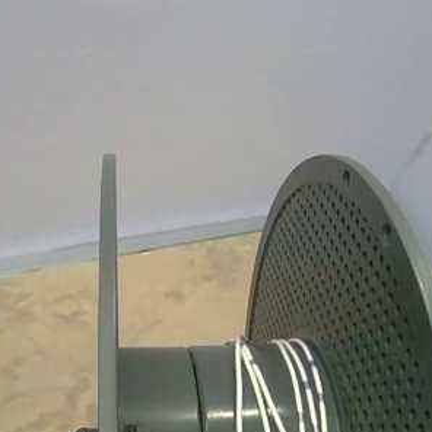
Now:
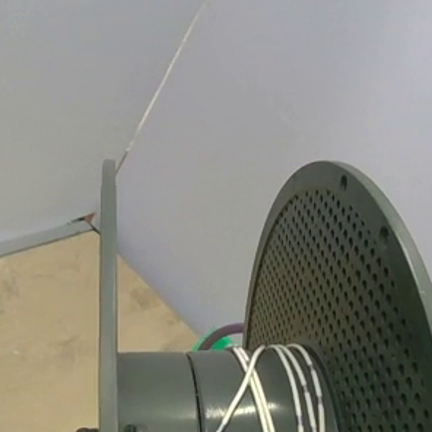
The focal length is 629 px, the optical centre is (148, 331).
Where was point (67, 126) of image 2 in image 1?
[374, 93]
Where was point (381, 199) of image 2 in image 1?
moved
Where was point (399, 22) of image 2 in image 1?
out of view
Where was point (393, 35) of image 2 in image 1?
out of view
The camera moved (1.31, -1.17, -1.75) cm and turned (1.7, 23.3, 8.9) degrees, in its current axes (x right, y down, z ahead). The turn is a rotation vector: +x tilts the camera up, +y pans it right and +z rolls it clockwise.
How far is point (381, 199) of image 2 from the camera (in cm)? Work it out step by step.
Match in image 1: it moved, so can't triangulate
Estimated depth: about 14.7 cm
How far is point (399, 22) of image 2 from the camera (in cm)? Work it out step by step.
Match in image 1: out of view, so can't triangulate
Estimated depth: about 70.2 cm
